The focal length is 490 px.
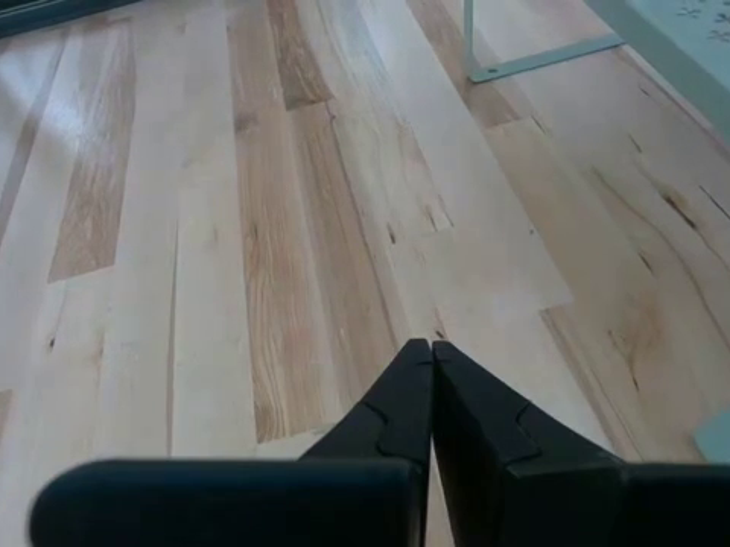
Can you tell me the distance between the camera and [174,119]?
41.2cm

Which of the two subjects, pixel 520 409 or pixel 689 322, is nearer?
pixel 520 409

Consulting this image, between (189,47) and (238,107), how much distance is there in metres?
0.126

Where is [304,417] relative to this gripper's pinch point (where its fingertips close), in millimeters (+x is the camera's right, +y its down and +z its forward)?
(-44, 50, 131)

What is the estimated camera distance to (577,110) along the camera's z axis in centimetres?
32.9

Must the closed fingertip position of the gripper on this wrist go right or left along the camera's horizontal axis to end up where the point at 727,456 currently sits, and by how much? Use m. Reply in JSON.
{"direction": "right", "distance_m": 0.127}

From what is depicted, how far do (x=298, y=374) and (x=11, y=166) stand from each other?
13.07 inches

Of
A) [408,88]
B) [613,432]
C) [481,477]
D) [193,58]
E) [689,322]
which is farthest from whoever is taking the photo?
[193,58]

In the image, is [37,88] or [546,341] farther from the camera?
[37,88]

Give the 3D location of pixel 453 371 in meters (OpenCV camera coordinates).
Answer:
(0.016, 0.017, 0.087)

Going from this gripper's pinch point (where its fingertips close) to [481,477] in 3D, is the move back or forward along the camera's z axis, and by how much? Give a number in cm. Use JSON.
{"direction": "back", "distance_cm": 4.2}

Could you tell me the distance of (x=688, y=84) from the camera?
14.5 centimetres

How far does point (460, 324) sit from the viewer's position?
0.252m

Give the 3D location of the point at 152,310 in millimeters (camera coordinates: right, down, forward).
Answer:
(-125, 22, 296)

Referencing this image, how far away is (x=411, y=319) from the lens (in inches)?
10.20

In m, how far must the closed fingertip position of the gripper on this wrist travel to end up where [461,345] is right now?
0.142

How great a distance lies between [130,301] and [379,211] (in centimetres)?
16.1

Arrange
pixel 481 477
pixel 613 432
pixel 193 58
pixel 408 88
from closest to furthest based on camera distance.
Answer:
1. pixel 481 477
2. pixel 613 432
3. pixel 408 88
4. pixel 193 58

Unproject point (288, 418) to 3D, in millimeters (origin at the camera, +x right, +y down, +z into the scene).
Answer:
(-37, 70, 240)

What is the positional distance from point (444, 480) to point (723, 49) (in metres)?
0.146

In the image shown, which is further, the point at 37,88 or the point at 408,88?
the point at 37,88

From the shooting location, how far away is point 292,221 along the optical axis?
0.318 metres

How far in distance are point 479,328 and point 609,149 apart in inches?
5.96

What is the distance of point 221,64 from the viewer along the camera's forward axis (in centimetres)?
45.0

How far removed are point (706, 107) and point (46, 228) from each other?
1.288 ft

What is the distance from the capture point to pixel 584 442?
0.063m

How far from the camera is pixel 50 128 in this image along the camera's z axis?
438 mm
